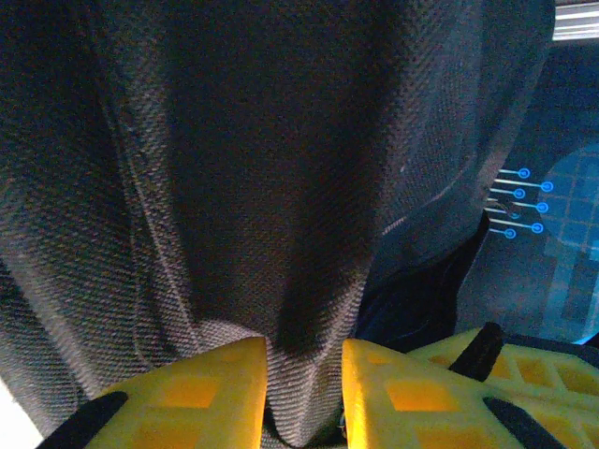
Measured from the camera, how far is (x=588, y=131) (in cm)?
60.0

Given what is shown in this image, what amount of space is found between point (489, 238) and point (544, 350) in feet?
2.07

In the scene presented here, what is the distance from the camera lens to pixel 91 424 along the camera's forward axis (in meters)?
0.06

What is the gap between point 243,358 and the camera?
7.7 cm

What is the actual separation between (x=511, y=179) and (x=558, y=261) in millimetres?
162

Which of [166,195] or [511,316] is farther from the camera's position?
[511,316]

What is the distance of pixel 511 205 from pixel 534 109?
0.567 ft

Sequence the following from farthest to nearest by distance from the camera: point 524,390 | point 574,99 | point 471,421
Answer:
point 574,99, point 524,390, point 471,421

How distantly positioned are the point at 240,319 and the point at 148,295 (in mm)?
23

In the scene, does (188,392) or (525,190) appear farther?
(525,190)

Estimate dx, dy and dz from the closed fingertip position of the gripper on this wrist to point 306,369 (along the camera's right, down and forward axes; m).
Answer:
(0.000, 0.001, -0.004)

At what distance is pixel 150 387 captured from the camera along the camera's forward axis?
66mm

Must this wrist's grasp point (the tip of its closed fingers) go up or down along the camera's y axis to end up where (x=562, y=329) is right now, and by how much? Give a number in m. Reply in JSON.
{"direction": "down", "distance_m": 0.147}

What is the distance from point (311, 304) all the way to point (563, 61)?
2.485 ft

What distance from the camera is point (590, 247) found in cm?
59.7

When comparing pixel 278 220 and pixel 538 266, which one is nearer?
pixel 278 220

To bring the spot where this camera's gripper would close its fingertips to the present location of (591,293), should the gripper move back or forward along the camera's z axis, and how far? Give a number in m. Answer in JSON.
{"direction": "forward", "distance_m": 0.502}

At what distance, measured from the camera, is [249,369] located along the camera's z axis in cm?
7.3

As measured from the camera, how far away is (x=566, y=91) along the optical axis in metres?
0.62

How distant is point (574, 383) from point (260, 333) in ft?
0.30

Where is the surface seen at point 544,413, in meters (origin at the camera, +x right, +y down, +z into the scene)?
(0.062, 0.048, 0.091)

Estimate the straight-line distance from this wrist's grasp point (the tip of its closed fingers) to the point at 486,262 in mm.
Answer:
685

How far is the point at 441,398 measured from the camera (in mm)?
65

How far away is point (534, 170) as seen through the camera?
640 mm

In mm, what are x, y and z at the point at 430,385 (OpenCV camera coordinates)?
(25, 31, 69)

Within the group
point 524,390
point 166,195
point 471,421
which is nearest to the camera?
point 471,421

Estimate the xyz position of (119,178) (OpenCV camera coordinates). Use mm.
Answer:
(-37, -9, 74)
